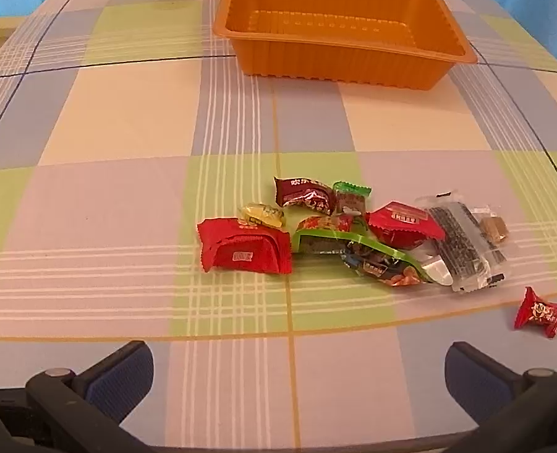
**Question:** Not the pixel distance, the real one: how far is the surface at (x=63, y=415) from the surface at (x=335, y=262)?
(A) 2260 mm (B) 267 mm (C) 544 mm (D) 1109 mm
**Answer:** (B)

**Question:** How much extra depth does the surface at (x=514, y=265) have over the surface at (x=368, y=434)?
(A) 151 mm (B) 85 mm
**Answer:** (B)

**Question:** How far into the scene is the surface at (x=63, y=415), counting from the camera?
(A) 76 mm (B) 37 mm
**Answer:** (A)

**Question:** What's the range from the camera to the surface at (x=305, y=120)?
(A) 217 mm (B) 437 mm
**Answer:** (B)

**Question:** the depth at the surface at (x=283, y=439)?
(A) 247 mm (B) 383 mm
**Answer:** (A)

